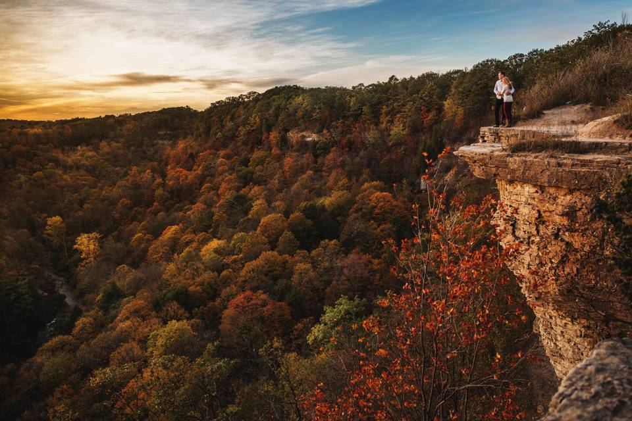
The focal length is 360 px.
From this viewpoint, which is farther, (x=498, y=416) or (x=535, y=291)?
(x=498, y=416)

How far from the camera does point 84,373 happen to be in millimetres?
28031

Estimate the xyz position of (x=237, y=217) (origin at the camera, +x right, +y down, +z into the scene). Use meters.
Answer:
(-11.26, 1.00, 52.03)

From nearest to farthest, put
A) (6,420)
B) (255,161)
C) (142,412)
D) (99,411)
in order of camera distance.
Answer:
(142,412)
(99,411)
(6,420)
(255,161)

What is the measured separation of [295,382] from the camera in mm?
20078

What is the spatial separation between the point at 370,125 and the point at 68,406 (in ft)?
162

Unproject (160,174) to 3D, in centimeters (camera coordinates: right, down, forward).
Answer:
(-3342, -773, 7769)

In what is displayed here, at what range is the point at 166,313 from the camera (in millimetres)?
32188

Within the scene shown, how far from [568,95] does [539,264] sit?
19.1ft

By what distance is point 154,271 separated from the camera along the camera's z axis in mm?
42844

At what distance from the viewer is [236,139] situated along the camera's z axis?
79.3m

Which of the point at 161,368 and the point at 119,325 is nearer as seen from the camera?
the point at 161,368

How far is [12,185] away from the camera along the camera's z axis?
216 ft

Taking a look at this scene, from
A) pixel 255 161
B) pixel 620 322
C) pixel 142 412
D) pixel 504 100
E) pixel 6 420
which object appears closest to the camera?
pixel 620 322

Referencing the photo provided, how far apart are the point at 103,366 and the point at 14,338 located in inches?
638

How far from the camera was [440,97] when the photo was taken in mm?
48469

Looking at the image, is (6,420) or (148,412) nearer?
(148,412)

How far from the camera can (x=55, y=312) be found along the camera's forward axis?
42.6 meters

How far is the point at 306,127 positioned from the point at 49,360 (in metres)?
52.3

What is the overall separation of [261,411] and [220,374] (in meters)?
3.16

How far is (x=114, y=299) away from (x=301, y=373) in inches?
1129

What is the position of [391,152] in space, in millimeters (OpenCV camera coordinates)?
(11091, -8572, 53031)

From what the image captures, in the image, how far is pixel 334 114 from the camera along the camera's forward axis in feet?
211
